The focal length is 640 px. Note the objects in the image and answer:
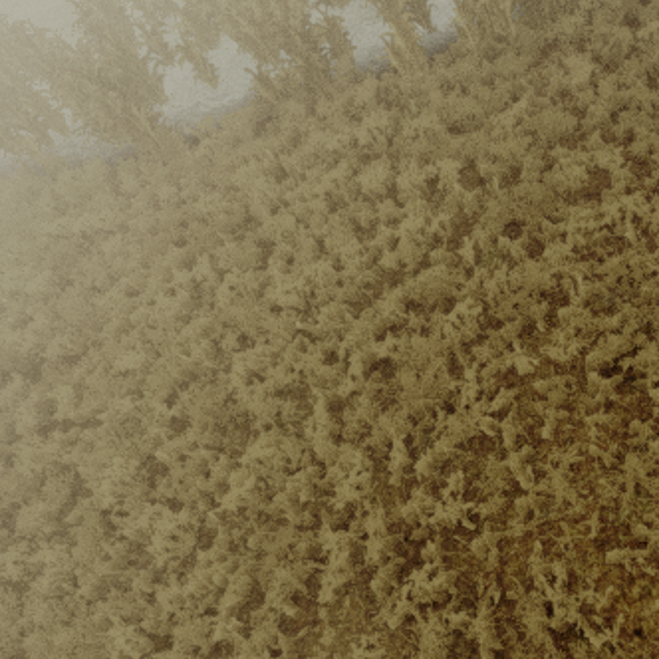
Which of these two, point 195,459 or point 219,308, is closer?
point 195,459

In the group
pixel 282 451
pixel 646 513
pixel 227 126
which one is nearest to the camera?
pixel 646 513

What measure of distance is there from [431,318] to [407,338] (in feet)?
2.28

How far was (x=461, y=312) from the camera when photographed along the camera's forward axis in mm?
8250

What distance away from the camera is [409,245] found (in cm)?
871

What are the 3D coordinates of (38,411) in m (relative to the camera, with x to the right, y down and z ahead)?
(-4.32, 1.12, 11.00)

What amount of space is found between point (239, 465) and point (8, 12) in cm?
2042

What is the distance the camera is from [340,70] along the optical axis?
1112cm

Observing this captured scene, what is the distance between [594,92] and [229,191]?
6.55 m

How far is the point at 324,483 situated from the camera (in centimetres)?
809

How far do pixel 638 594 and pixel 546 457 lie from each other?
153 cm

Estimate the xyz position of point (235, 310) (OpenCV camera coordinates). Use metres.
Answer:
(-1.26, -0.33, 9.43)

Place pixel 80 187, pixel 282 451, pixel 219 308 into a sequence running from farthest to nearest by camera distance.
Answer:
pixel 80 187 → pixel 219 308 → pixel 282 451

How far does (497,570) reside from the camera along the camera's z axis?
6.92m

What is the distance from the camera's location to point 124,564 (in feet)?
30.1

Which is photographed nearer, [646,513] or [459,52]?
[646,513]

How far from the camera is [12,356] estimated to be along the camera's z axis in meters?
11.6

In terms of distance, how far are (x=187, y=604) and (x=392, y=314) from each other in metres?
4.04

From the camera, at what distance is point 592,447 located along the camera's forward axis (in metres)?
6.72

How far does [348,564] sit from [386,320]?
9.61 ft

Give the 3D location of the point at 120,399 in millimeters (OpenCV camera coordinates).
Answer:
(-2890, 899, 10065)

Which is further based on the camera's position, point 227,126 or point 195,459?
point 227,126

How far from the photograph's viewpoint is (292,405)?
29.3ft
